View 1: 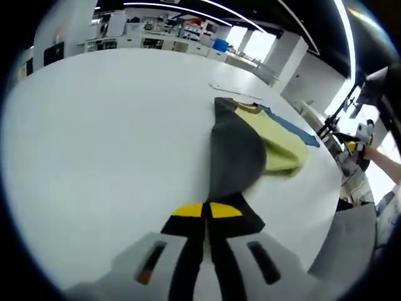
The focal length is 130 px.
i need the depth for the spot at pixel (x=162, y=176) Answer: 0.176 m.
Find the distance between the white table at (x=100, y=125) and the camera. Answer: 0.179 m.
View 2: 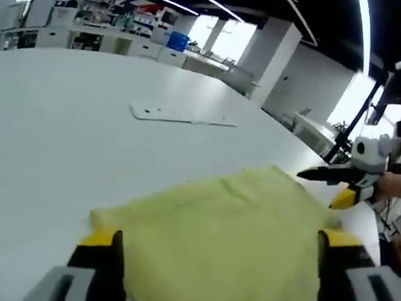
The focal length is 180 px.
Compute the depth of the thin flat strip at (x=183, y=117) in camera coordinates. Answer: 0.394 m.
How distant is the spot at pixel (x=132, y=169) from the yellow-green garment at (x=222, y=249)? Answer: 0.140 m.
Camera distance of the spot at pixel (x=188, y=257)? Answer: 0.144 m.
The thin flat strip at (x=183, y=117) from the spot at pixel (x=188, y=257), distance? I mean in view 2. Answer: 0.303 m.
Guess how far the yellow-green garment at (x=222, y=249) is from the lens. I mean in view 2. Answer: 0.165 m.
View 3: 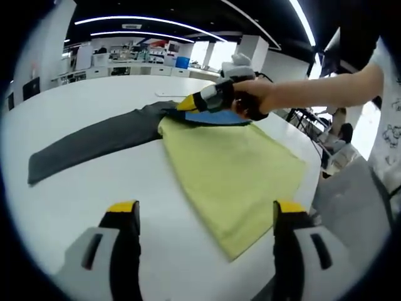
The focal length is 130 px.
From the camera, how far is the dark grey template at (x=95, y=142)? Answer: 0.184 m.
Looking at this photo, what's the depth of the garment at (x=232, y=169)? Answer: 0.234 m.
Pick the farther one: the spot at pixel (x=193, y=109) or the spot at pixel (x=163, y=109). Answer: The spot at pixel (x=163, y=109).
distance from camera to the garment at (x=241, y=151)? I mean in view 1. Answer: 0.200 m.
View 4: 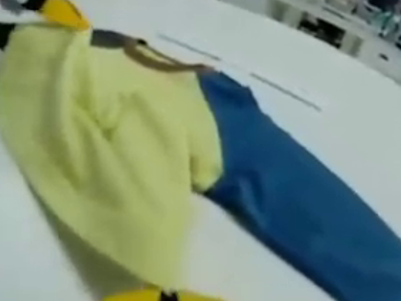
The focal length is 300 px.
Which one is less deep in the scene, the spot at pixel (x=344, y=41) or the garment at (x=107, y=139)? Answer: The garment at (x=107, y=139).
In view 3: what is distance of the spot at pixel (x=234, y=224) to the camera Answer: 0.145 m.
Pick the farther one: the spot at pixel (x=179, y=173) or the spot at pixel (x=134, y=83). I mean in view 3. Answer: The spot at pixel (x=134, y=83).
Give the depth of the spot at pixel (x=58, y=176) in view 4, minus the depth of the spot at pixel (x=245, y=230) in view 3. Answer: 0.045 m.
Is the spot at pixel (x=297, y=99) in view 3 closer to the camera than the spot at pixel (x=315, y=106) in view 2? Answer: Yes.
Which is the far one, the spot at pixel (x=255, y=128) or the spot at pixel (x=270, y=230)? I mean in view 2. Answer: The spot at pixel (x=255, y=128).
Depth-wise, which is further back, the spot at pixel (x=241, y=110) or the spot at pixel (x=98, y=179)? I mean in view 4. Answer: The spot at pixel (x=241, y=110).
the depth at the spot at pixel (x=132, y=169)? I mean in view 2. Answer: 0.213 m.
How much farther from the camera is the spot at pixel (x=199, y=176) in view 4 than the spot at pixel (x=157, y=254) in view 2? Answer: 0.091 m.
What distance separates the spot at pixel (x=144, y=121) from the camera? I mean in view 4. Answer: 0.248 m.
